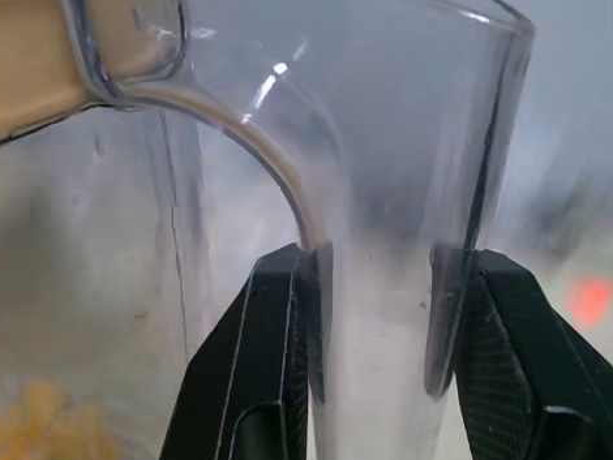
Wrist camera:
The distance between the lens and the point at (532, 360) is 6.6 cm.
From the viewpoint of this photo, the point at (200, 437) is 5.9 cm away.
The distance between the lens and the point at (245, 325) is 7.0 cm.
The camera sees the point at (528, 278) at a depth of 7.6 cm.
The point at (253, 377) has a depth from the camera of 6.4 cm.
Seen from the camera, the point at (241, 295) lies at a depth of 7.7 cm.
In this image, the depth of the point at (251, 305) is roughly 7.3 cm.
